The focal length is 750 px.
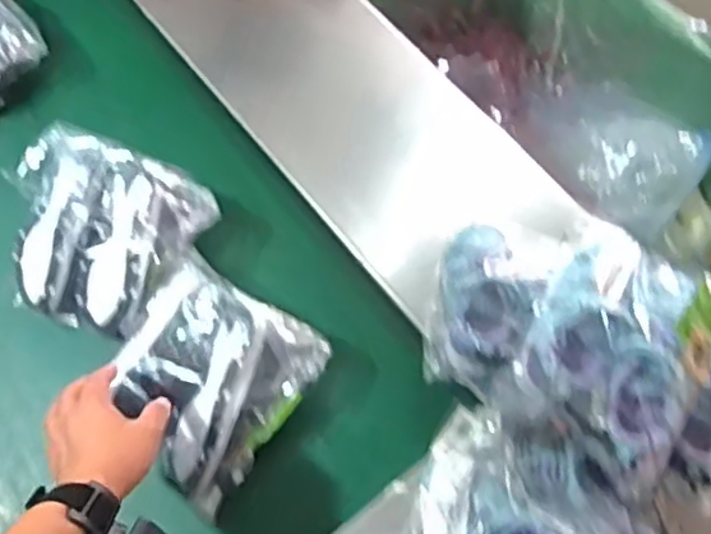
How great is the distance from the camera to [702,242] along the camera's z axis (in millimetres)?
1322

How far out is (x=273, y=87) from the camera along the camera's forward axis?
117.1 cm

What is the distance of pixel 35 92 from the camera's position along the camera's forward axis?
101.1cm

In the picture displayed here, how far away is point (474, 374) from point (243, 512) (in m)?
0.272

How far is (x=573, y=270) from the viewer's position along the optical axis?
0.715 meters

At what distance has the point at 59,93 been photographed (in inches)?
40.14

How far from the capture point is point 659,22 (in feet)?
3.700

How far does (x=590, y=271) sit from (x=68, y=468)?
1.585 feet

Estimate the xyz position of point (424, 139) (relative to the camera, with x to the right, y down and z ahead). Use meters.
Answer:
(0.099, -0.181, 1.063)

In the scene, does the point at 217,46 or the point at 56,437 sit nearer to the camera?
the point at 56,437

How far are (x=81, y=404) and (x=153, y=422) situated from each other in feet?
0.233

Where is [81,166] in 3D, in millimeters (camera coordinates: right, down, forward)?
(-303, -111, 847)

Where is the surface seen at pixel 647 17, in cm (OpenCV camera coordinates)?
(45.4, -38.8, 113.8)

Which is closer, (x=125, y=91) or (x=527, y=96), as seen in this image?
(x=125, y=91)

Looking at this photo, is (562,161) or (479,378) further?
(562,161)

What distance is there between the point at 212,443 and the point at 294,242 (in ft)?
0.927

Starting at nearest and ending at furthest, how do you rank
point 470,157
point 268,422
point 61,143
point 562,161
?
point 268,422
point 61,143
point 470,157
point 562,161

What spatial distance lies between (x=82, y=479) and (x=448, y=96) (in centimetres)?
70.1

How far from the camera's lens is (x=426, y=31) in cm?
129.1

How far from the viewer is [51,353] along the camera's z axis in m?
0.844

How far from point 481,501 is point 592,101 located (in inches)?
35.92

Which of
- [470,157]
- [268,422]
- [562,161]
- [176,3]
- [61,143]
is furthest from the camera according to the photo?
[562,161]

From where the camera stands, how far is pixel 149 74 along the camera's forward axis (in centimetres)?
106.2
